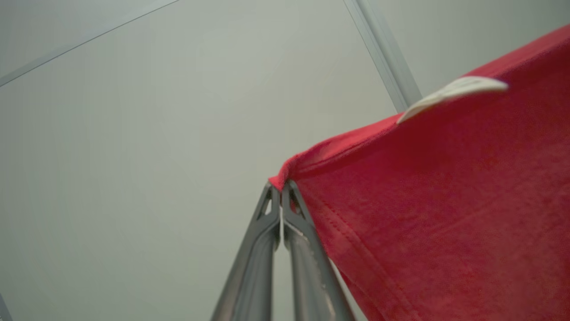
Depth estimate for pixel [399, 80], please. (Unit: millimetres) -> Around 446 mm.
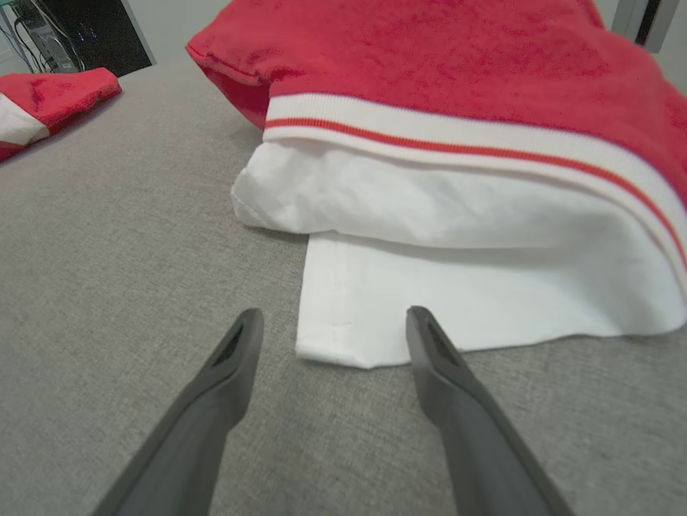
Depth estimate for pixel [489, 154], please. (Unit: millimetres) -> Around 110 mm.
